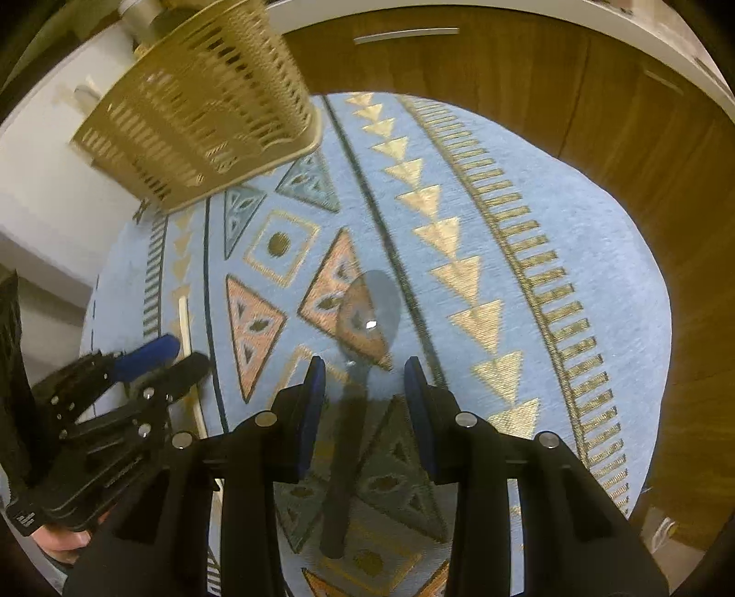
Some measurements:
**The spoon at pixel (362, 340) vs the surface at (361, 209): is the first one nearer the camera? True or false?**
true

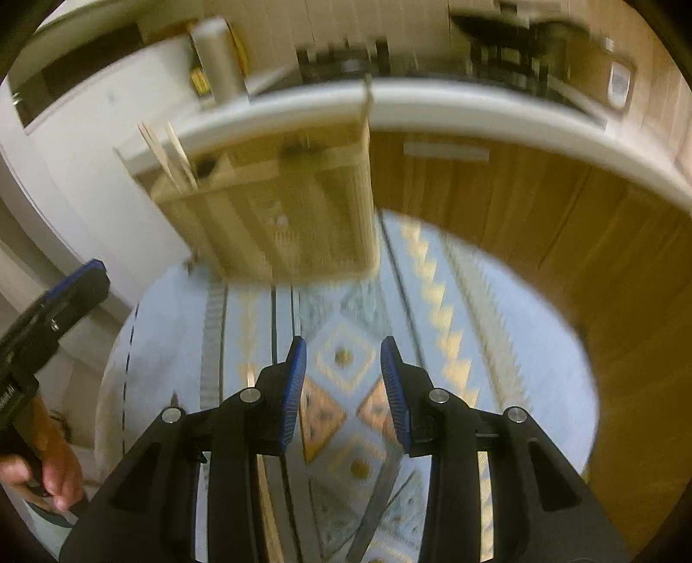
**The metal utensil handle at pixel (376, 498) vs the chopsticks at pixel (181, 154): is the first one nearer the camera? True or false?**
true

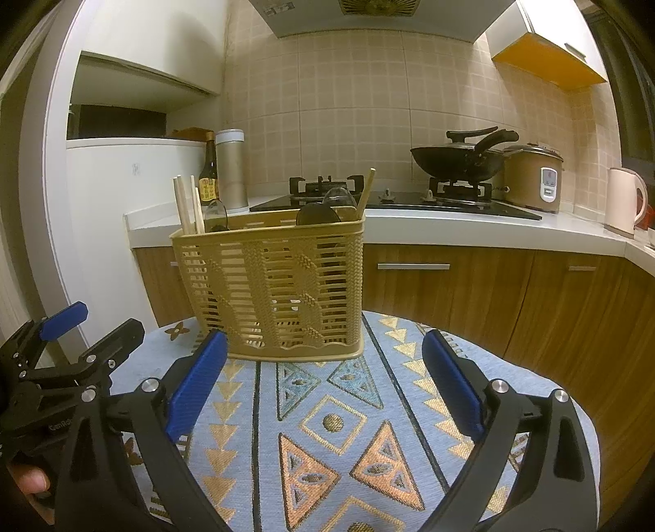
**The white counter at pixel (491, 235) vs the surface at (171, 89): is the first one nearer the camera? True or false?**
true

